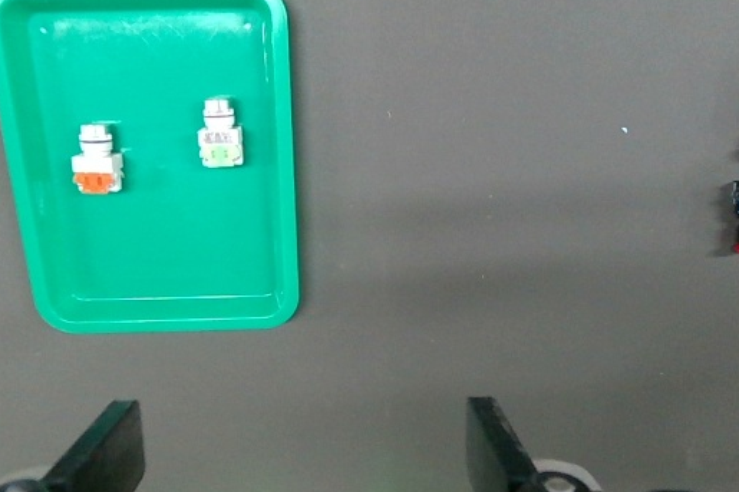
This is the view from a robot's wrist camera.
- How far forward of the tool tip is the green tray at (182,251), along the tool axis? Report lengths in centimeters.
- Projected onto the approach axis, the distance from the fingertips to the green tray at (182,251) comes to 40.5 centimeters.
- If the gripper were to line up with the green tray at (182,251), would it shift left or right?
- To reach the green tray at (182,251), the hand has to go left.
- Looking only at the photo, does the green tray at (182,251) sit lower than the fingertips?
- No.
